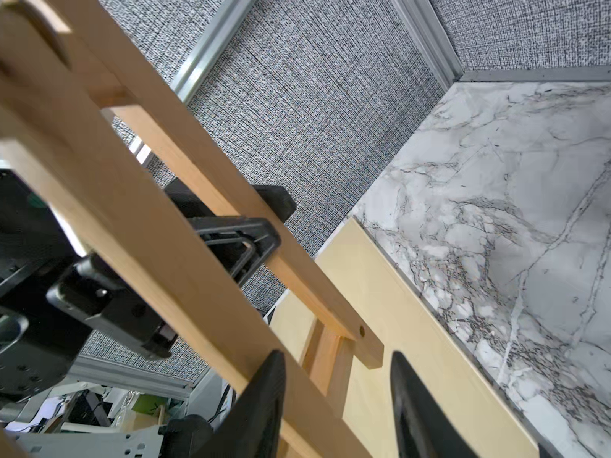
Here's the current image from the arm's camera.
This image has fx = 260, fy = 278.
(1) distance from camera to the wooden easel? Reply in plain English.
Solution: Close to 73 millimetres.
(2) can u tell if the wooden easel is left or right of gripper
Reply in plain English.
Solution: The wooden easel? left.
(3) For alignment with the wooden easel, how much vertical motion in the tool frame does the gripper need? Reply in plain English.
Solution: Approximately 92 millimetres up.
